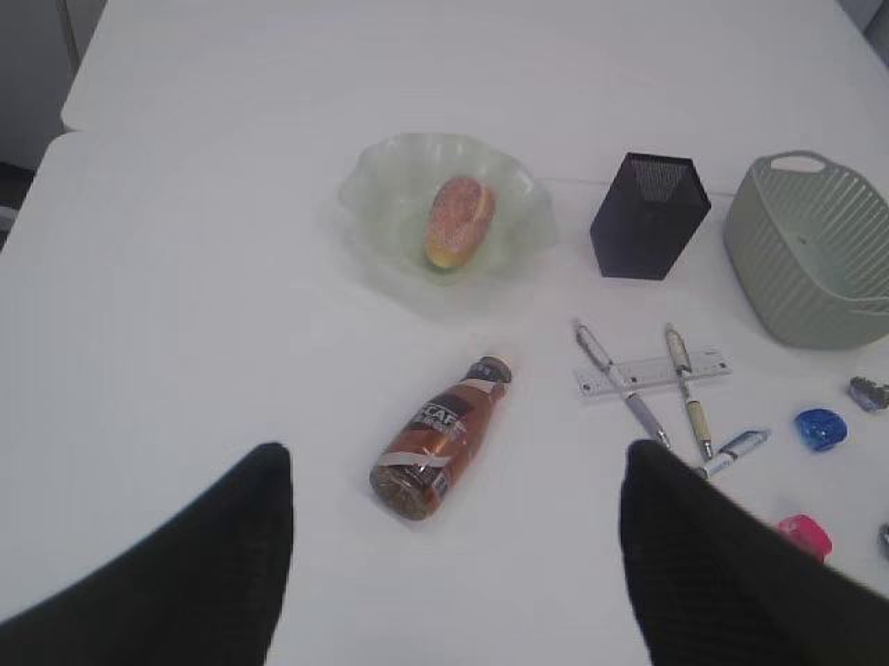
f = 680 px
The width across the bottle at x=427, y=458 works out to 0.055 m.
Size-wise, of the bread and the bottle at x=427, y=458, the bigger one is the bottle.
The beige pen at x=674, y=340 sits 0.684 m from the camera.
